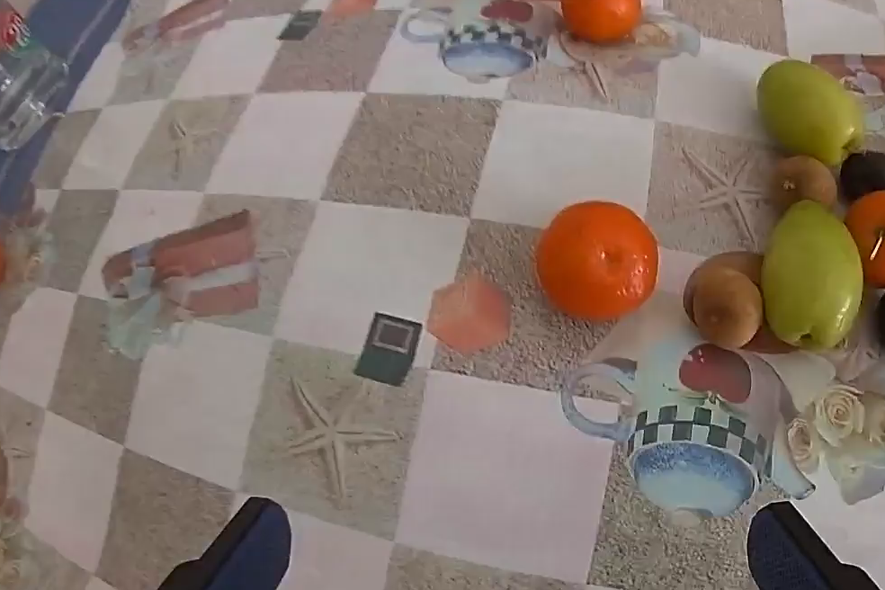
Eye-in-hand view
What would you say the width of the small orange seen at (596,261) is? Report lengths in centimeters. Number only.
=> 3.9
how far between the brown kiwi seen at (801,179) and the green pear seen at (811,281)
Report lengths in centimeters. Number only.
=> 4.9
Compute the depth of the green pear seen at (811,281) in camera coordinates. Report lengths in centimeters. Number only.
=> 15.9
